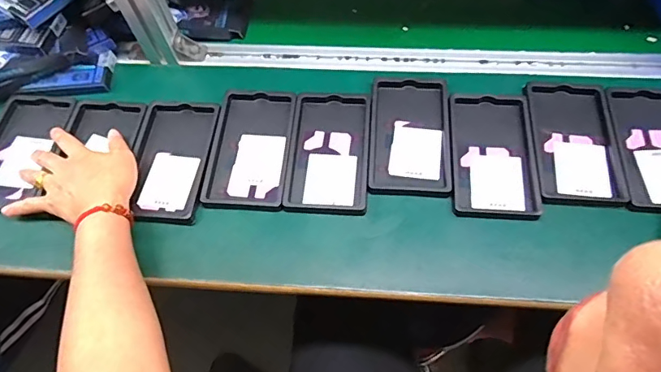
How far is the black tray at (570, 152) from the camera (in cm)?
53.7
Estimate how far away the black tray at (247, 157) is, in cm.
55.3
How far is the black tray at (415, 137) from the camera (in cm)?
55.3
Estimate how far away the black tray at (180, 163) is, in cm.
55.0
